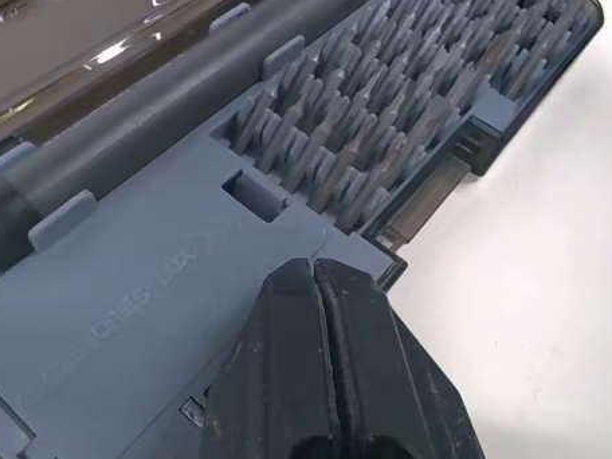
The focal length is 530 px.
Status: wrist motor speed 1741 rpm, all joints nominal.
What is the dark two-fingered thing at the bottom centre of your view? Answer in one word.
Gripper

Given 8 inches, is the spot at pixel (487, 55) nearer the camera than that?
yes

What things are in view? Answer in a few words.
Gripper fingers, grey case, screwdriver bits, dark cylindrical bar, pale surface

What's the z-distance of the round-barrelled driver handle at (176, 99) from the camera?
4.8 inches

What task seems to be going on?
You seem to be reaching over an open case of small screwdriver bits, perhaps to pick one out or put one away.

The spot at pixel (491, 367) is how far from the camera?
4.8 inches

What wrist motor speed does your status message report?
The status message reports a wrist motor speed of 1741 rpm.

